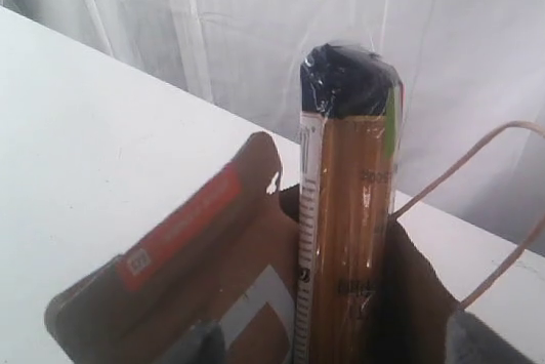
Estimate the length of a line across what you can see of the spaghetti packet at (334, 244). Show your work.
Real size ≈ 4.5 cm
Endpoints: (299, 244), (383, 246)
Size in the image = √((383 - 299)² + (246 - 244)²) = 84 px
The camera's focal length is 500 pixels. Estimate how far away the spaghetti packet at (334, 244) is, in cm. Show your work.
Distance = focal length · real size / size in the image = 500 · 4.5 / 84 = 26.8 cm
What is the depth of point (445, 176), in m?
0.72
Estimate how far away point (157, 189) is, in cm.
65.3
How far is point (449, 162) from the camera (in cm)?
71.3
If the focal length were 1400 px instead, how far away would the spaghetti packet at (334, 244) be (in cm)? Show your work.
Distance = focal length · real size / size in the image = 1400 · 4.5 / 84 = 75.0 cm
